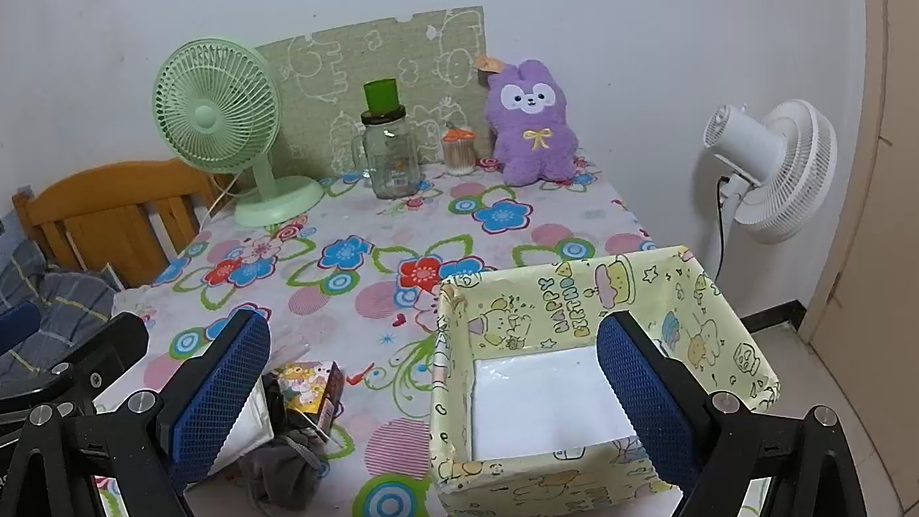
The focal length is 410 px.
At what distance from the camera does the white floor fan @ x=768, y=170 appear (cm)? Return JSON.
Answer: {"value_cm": 55.4}
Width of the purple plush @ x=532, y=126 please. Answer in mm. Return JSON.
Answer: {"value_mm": 125}
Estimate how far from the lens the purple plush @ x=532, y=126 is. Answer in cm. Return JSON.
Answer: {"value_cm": 62.1}
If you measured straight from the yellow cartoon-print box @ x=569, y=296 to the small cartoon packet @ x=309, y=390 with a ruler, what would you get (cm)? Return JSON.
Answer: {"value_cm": 21.9}
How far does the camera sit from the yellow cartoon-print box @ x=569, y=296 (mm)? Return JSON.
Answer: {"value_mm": 290}
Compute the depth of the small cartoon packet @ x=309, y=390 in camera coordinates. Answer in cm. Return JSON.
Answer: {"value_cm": 29.9}
